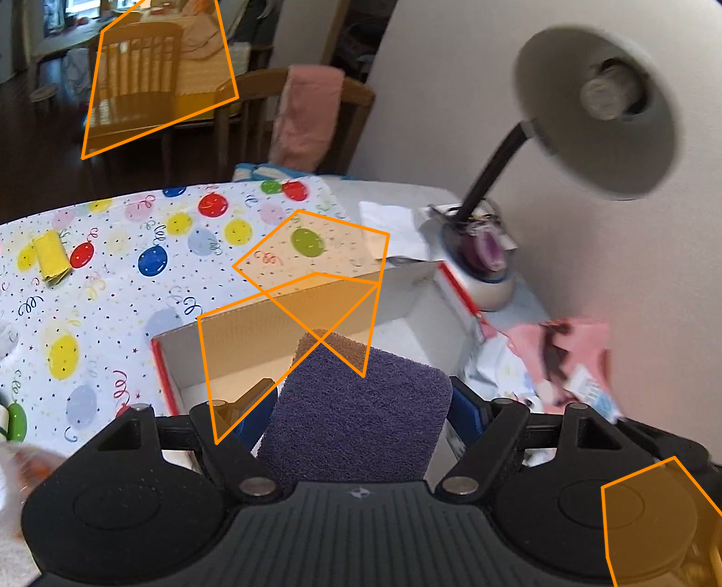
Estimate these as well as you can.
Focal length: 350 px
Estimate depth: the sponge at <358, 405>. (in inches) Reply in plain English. The estimated depth of the sponge at <358, 405> from the camera is 4.3 inches.
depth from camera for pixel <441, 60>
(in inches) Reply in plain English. Relative to the camera, pixel <441, 60> sits at a depth of 24.8 inches.
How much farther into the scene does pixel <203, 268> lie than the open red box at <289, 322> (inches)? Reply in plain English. Depth-wise, pixel <203, 268> exceeds the open red box at <289, 322> by 3.1 inches.
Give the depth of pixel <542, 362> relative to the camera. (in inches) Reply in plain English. The z-distance from the camera to pixel <542, 362> is 16.9 inches.
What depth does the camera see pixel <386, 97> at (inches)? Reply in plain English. The picture puts pixel <386, 97> at a depth of 32.4 inches.
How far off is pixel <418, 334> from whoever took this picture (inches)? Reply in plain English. The camera sees pixel <418, 334> at a depth of 15.7 inches.
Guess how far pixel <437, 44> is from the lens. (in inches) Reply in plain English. Relative to the camera, pixel <437, 44> sits at a depth of 24.4 inches.
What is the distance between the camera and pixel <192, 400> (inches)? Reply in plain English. Looking through the camera, pixel <192, 400> is about 11.2 inches away.
